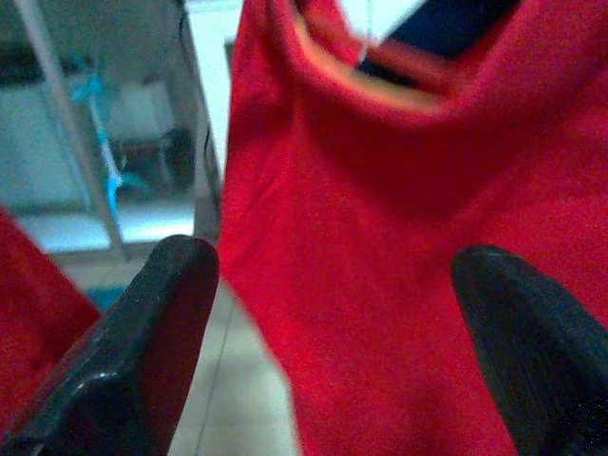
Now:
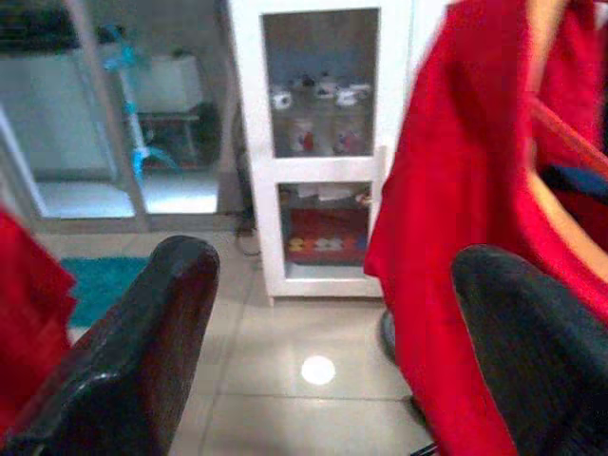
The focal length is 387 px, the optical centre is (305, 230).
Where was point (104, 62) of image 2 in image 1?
[71, 94]
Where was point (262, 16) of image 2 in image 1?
[225, 45]
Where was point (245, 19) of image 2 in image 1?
[208, 46]
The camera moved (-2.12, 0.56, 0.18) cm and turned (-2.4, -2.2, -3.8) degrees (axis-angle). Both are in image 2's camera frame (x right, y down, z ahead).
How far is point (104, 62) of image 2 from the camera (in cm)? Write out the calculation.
Match in image 1: (71, 94)
Lens distortion: small
Corrected for the turn = (71, 94) rotated by (2.4, 2.2, 3.8) degrees = (97, 64)
Shift in x = 97 − 104 = -7 px, too small to triangulate
Depth ≈ 119.1 cm
